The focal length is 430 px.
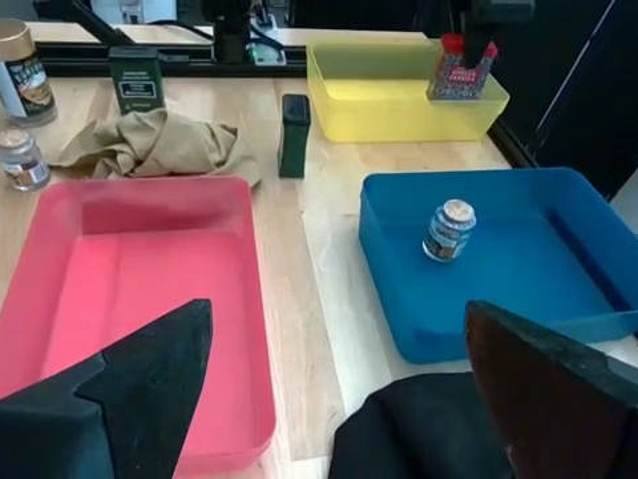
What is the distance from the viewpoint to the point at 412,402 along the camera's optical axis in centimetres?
31.1

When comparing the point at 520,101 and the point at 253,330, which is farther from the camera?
the point at 520,101

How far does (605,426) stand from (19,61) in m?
0.608

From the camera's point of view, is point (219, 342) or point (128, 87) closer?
point (219, 342)

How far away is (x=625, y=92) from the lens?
1523 millimetres

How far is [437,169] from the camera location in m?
0.573

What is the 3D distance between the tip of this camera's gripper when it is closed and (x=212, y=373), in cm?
27.2

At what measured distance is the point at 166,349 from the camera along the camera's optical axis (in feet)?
0.250

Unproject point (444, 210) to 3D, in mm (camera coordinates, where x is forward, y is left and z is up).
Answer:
(429, -123, 28)

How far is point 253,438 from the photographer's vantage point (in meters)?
0.319

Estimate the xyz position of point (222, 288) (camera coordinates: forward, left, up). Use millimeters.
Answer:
(404, 92, -46)

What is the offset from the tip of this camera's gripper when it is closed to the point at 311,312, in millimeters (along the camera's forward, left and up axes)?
(291, 12, -48)

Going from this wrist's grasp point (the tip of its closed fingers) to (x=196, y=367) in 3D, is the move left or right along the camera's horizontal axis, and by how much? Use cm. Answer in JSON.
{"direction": "left", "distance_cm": 3.2}

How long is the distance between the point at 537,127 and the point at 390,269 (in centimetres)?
149.5

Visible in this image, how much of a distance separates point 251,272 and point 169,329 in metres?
0.297

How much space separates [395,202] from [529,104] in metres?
1.315

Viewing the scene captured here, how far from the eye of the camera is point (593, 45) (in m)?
1.381

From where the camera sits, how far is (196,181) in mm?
408

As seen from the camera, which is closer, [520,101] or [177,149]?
[177,149]

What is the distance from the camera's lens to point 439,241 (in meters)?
0.445

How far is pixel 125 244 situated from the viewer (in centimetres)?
42.2

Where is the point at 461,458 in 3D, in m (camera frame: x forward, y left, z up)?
(0.274, -0.090, -0.138)

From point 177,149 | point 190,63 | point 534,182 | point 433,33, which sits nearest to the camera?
point 177,149

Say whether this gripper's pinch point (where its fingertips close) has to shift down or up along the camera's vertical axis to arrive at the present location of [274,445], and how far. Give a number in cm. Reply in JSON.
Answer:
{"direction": "down", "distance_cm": 13.4}

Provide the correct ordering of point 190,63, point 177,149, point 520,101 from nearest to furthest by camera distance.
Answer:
point 177,149 < point 190,63 < point 520,101

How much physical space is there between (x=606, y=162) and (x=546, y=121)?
39.8 cm

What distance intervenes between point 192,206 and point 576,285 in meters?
0.408
